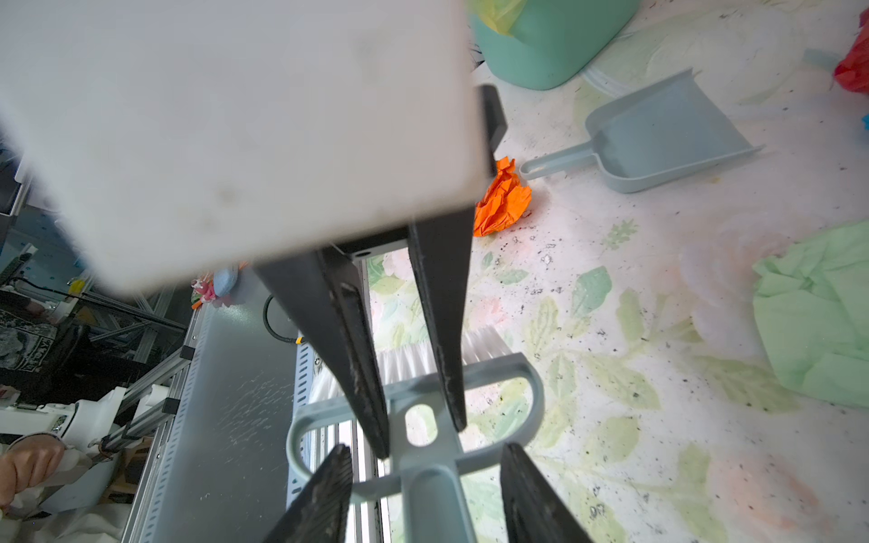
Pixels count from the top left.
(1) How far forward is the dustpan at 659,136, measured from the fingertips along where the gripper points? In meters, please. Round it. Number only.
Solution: 0.28
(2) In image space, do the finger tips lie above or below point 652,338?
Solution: below
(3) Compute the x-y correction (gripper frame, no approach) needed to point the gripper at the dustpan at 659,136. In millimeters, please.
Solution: 246 right; 76 up
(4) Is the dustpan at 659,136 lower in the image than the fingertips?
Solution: no
